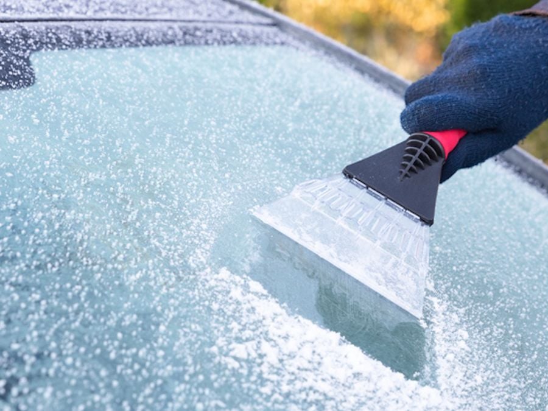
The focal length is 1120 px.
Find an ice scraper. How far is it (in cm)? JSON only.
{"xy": [372, 217], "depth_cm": 57.1}
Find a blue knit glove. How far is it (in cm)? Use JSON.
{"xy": [503, 84], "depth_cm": 61.6}
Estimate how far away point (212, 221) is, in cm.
53.9
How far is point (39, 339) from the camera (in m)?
0.454
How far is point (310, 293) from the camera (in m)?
0.521
